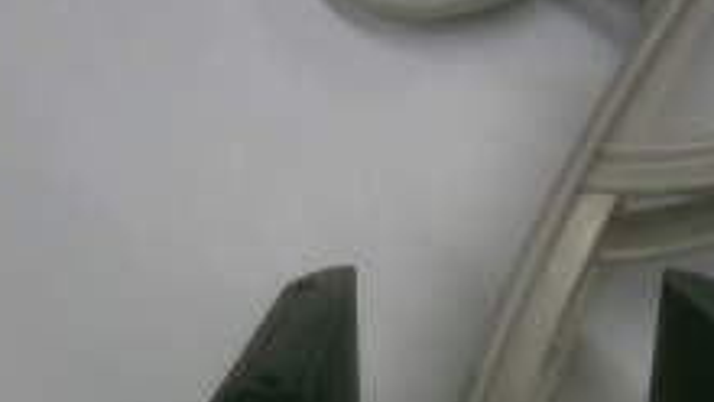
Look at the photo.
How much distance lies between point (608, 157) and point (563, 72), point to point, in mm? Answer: 40 millimeters.
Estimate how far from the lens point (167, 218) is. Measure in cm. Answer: 14.8 centimeters.
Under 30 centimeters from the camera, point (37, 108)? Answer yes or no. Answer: Yes.
